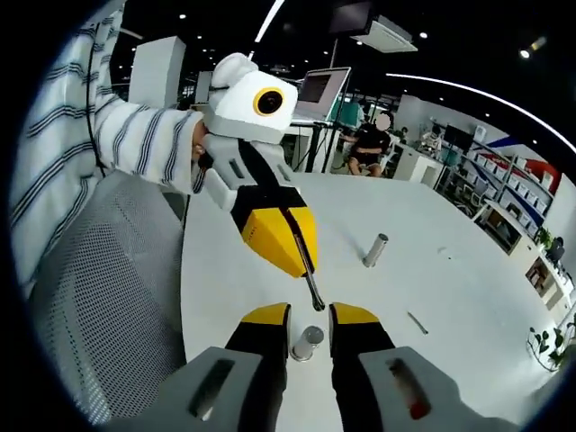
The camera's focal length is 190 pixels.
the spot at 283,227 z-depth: 12 cm
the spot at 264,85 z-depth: 12 cm
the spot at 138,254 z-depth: 18 cm
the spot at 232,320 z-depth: 20 cm
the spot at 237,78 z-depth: 12 cm
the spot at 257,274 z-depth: 27 cm
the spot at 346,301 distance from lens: 26 cm
